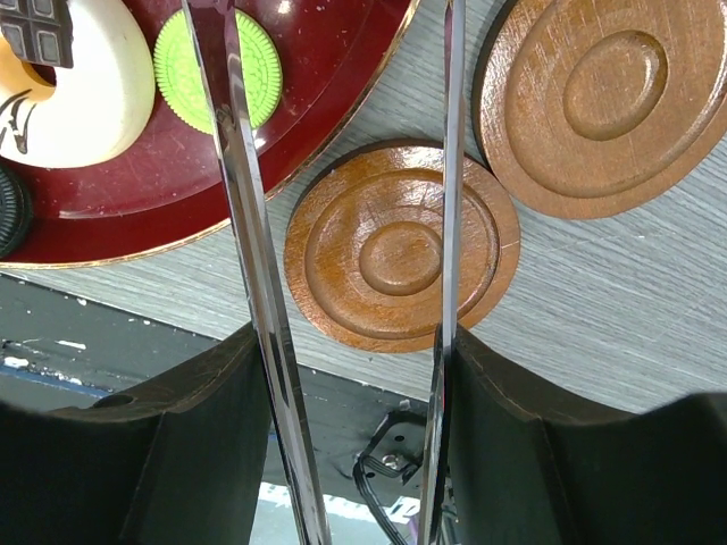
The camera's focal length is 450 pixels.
**Suppose the robot wants the white donut at (x=84, y=122) dead centre in its view. Should it rotate the camera right or left?**
Left

**Should a planner that only sees the right half of the picture be able to grasp the white donut at (x=84, y=122)?**
No

